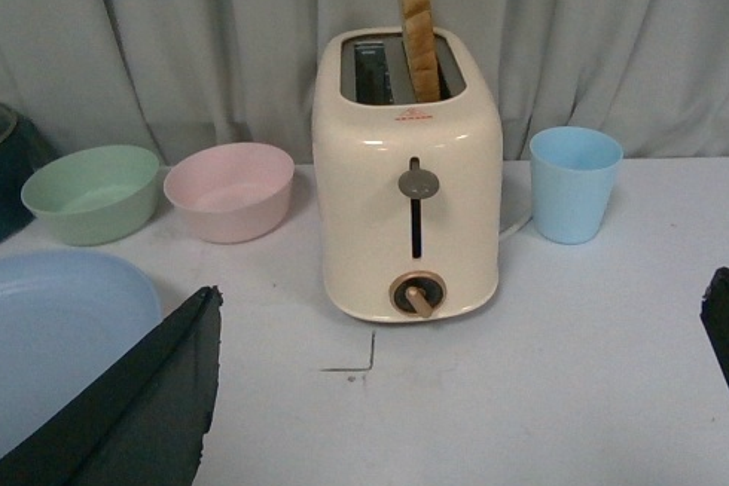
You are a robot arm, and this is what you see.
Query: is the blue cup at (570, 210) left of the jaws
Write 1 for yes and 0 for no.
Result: 0
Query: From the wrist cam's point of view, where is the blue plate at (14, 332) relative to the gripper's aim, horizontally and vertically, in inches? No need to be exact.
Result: 11 to the left, 10 down
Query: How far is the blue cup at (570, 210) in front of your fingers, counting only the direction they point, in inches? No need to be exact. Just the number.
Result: 13
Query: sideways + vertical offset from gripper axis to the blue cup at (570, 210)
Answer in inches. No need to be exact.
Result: 6 to the right, 8 down
